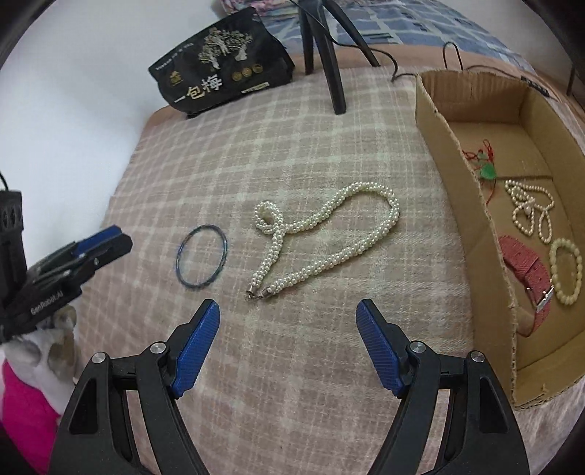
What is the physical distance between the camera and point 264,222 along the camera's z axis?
8.01 inches

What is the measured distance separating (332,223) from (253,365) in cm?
13.4

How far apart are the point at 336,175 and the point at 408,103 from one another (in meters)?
0.138

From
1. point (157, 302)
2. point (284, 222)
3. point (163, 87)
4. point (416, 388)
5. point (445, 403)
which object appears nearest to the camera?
point (416, 388)

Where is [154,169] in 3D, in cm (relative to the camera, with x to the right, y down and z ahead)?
(-24.2, -13.2, 33.8)

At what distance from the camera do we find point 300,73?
0.959 ft

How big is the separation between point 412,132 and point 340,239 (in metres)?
0.138

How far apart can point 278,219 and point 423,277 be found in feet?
0.404

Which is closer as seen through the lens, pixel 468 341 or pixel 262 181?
pixel 468 341

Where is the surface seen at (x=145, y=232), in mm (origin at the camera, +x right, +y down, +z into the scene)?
(-205, -15, 277)

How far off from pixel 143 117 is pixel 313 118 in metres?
0.490

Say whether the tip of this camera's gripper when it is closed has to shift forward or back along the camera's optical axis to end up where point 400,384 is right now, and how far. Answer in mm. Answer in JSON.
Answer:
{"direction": "back", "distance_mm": 72}

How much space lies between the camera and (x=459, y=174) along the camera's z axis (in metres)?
0.110

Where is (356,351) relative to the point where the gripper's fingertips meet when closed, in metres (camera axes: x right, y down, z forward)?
(0.046, 0.039, 0.009)

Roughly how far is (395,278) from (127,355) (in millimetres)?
330

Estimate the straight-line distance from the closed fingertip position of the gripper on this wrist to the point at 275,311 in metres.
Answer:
0.047

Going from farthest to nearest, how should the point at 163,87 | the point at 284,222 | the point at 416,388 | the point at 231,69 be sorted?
the point at 163,87
the point at 231,69
the point at 284,222
the point at 416,388

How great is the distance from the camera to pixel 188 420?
6.35 inches

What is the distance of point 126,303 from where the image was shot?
0.248 meters

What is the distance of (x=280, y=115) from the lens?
26.0cm

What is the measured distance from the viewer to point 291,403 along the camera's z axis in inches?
5.51

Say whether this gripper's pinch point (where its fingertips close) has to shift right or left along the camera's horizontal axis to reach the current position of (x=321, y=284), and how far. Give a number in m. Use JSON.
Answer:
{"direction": "right", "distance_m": 0.024}

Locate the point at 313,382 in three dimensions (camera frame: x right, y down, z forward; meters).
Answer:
(0.018, 0.102, 0.141)

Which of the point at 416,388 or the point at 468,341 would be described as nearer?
the point at 416,388

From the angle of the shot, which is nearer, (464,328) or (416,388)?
(416,388)

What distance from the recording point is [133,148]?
42.8 cm

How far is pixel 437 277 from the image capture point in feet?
0.440
